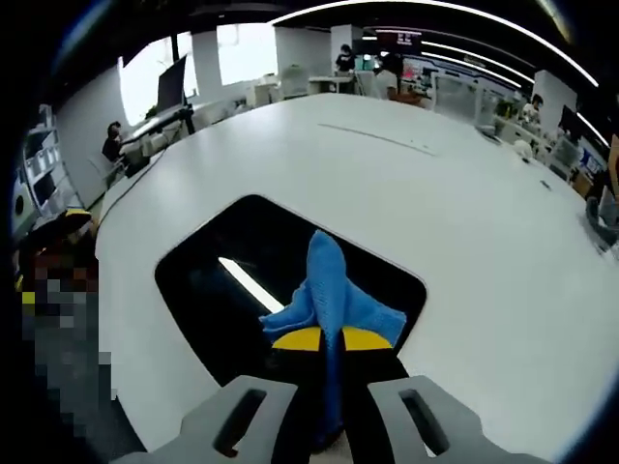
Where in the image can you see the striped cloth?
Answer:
Can't see any striped cloth
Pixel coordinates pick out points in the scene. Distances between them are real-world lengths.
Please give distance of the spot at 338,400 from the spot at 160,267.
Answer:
Approximately 21 cm
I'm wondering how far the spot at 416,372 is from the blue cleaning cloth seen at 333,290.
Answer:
Approximately 8 cm
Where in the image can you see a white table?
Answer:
464,242
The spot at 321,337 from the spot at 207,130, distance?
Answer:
Approximately 77 cm
